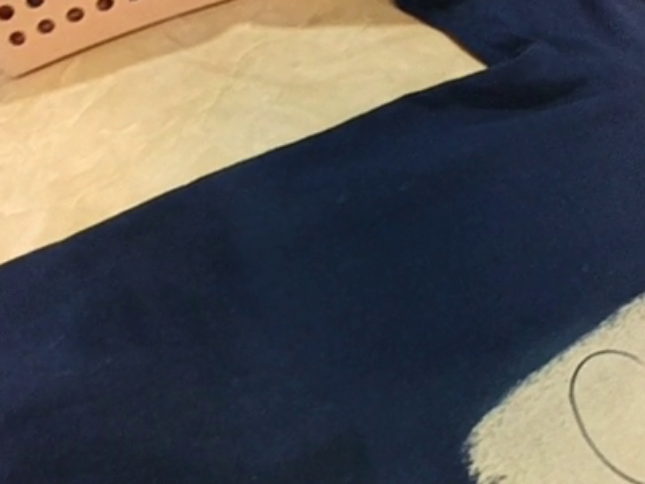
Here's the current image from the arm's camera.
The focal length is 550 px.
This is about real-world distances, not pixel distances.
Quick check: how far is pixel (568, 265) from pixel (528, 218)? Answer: 22 millimetres
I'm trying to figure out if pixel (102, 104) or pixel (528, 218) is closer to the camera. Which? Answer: pixel (528, 218)
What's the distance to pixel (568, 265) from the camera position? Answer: 172 millimetres
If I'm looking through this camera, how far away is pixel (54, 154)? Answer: 209 millimetres
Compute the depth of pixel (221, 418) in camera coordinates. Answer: 148 millimetres
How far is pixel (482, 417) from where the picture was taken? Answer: 147 millimetres
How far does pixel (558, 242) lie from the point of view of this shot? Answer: 177 millimetres
